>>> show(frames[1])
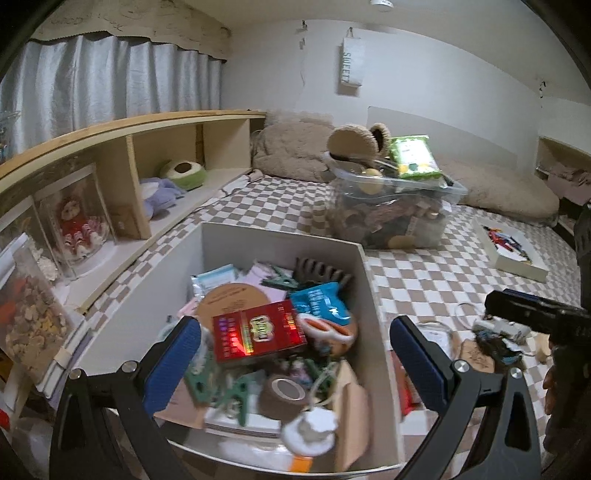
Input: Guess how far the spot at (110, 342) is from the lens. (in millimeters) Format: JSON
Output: {"answer_mm": 156}
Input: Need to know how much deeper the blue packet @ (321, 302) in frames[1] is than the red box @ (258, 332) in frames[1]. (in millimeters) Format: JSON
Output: {"answer_mm": 74}
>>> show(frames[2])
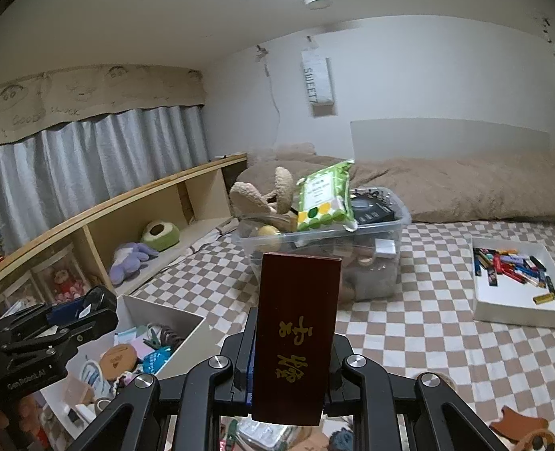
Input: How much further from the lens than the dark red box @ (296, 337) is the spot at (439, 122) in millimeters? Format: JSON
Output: {"answer_mm": 863}
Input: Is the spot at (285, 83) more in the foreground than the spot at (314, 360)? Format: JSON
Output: {"answer": false}
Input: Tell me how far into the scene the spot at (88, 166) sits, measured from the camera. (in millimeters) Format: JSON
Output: {"answer_mm": 799}
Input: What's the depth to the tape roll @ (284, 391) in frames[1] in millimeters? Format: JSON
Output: {"answer_mm": 178}
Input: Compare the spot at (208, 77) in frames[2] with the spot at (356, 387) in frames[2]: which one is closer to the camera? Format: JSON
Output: {"answer": "spot at (356, 387) in frames[2]"}
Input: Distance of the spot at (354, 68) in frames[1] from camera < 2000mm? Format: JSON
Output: {"answer": true}
